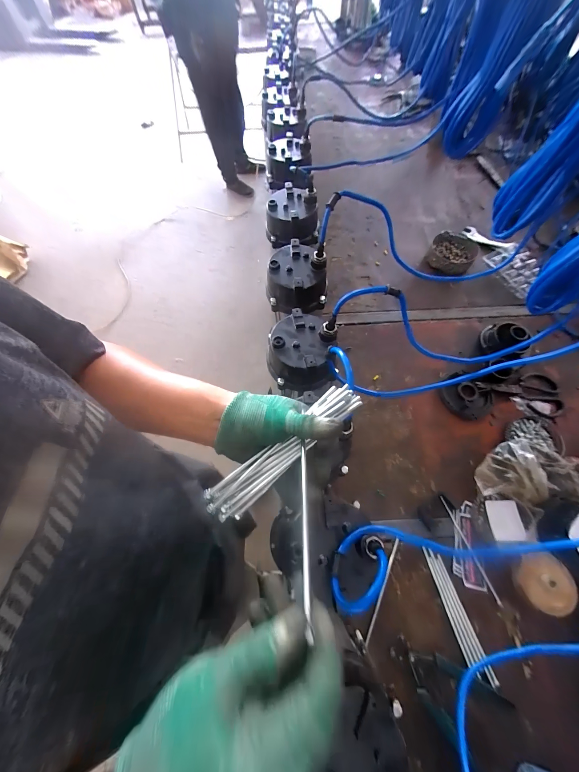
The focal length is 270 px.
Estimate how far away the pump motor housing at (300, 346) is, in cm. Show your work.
Edge pixels: (297, 309), (298, 392)
Actual size ~ 14.4 cm
Apparent size = sqrt((298 - 297)**2 + (392 - 309)**2) = 83 px
Distance from the camera = focal length * actual size / apparent size = 270 * 14.4 / 83 = 46.8 cm
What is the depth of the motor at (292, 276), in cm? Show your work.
Edge pixels: (295, 239), (295, 308)
Actual size ~ 13.4 cm
Apparent size = 308 - 239 = 69 px
Distance from the camera = focal length * actual size / apparent size = 270 * 13.4 / 69 = 52.4 cm
